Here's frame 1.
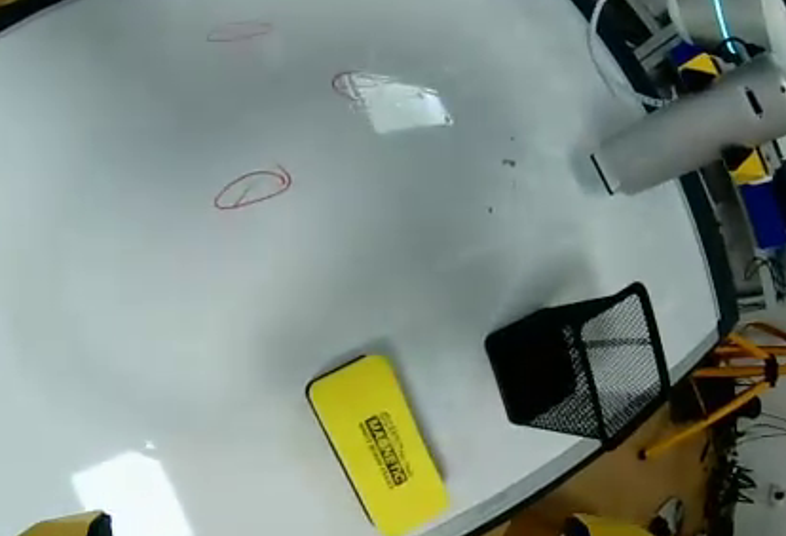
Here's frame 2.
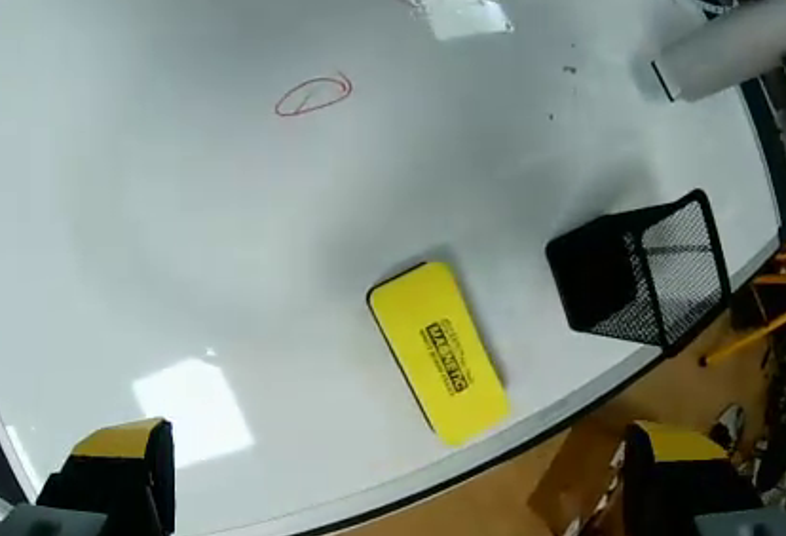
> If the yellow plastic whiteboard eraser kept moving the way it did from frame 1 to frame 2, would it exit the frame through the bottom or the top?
the top
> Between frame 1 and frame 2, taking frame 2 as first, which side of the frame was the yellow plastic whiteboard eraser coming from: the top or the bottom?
the top
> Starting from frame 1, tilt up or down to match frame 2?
down
